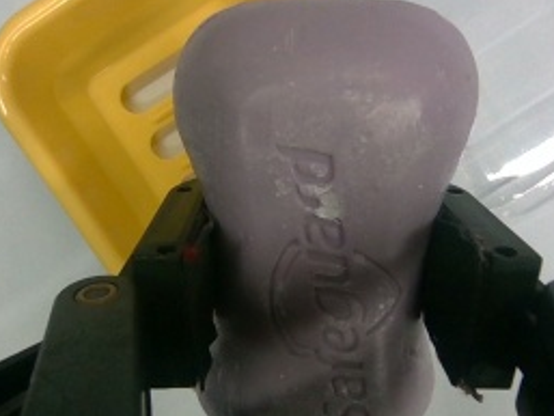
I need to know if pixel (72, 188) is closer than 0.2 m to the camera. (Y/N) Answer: Y
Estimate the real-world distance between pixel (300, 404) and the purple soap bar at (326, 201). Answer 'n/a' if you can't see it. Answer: 0.036 m
